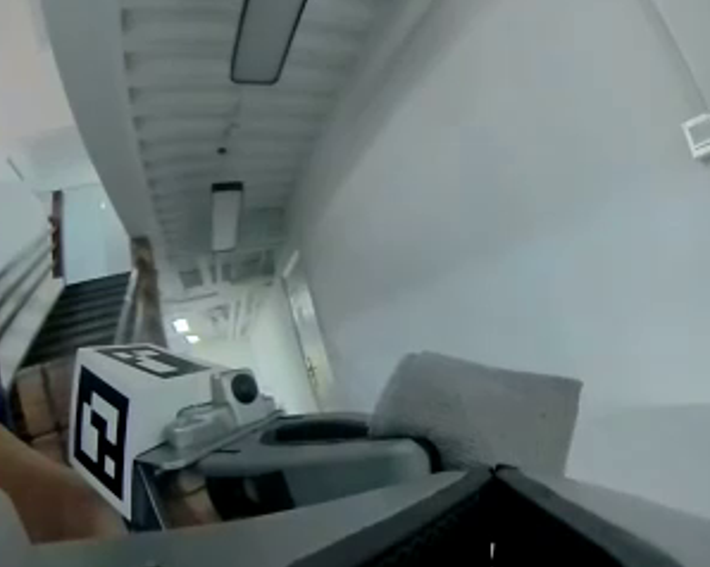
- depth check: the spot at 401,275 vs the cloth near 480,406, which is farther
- Looks like the spot at 401,275.
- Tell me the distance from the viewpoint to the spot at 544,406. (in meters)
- Approximately 0.159 m.
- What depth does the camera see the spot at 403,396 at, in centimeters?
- I'd say 16.8 cm.
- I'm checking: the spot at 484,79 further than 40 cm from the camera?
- Yes
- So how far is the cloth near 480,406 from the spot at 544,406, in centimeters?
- Close to 3.5 cm.
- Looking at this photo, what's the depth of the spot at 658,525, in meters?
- About 0.051 m from the camera.
